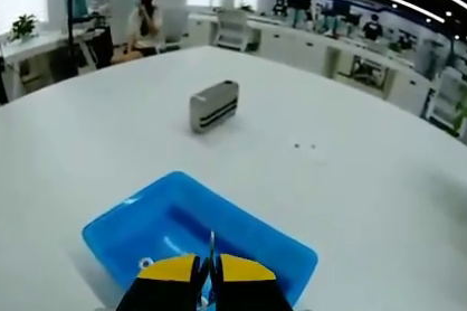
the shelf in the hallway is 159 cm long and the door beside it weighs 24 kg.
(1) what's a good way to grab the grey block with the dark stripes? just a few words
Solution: gently across its narrow sides
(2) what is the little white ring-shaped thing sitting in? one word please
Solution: tray
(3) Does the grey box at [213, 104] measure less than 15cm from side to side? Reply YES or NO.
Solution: YES
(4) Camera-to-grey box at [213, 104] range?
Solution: about 40.0cm
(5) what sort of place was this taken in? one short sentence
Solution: it looks like an open office with desks and chairs.
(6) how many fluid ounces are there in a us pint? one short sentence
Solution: there are 16 us fluid ounces in a us pint.
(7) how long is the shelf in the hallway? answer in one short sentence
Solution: the hallway shelf is 159 cm long.
